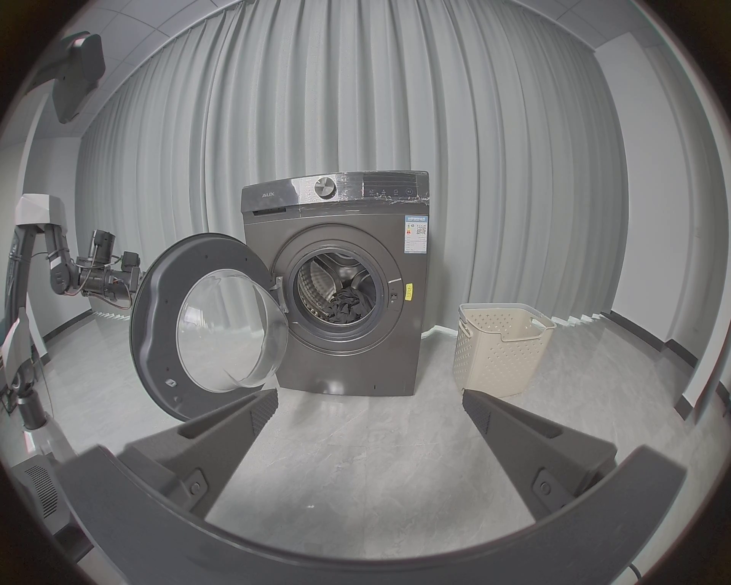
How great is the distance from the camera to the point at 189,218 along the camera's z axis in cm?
102.6

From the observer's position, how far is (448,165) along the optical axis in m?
0.96

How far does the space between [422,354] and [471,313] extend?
376 mm

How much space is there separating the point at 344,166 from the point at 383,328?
0.89 metres

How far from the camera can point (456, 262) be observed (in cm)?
113.6

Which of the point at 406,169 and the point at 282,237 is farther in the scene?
the point at 406,169

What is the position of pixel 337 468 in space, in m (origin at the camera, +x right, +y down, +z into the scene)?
(-0.088, 0.558, 0.497)

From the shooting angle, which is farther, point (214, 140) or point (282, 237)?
point (214, 140)

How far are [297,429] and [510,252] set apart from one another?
1.47 metres

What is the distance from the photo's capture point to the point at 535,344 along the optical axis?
611mm

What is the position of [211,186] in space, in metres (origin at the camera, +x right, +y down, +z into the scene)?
(-0.980, -0.674, 0.970)

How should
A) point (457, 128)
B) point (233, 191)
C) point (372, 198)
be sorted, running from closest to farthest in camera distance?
1. point (372, 198)
2. point (457, 128)
3. point (233, 191)

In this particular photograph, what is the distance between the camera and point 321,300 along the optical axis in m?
0.85

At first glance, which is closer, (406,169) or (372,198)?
(372,198)

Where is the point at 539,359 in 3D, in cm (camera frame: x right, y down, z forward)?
(72.1, 27.8, 63.2)

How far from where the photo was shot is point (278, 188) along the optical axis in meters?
0.53

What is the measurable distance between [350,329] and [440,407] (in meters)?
0.49

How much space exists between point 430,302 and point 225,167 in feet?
5.10

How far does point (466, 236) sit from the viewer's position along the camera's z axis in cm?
106.4

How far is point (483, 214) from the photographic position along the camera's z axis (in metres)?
1.02

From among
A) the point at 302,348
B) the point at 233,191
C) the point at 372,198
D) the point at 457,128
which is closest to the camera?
the point at 372,198

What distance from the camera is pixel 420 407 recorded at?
0.72 meters

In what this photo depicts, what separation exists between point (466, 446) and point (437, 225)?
1060 mm
